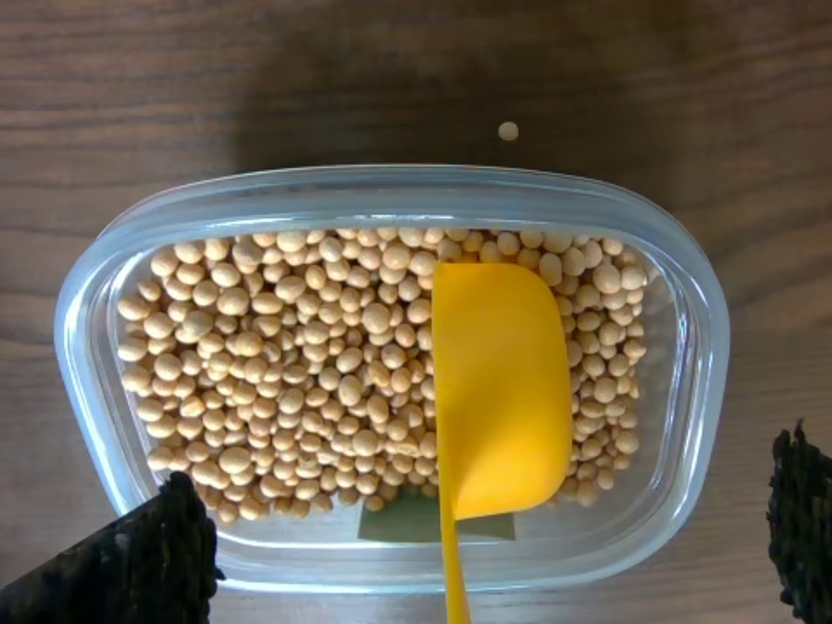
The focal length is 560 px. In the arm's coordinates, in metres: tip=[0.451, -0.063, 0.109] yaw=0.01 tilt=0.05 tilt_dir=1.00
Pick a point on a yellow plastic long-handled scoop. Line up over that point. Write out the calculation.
Yellow plastic long-handled scoop: at (500, 349)
Going straight down, the gripper lands at: (465, 397)
Gap right in the picture: about 0.009 m
Gap up in the picture: about 0.010 m
Picture right, in the arm's axes = (cos(yaw), sin(yaw)) = (cos(0.01), sin(0.01)) = (1.000, 0.010)
Picture up, in the arm's axes = (-sin(yaw), cos(yaw)) = (-0.010, 1.000)
Move = gap right * picture right + gap up * picture up = 0.009 * (1.000, 0.010) + 0.010 * (-0.010, 1.000) = (0.009, 0.010) m
New position = tip + move = (0.451, -0.063) + (0.009, 0.010) = (0.460, -0.053) m
Distance to move = sqrt(0.009^2 + 0.010^2) = 0.013 m
Lined up before moving (within 0.02 m)? 0.013 < 0.02, so yes
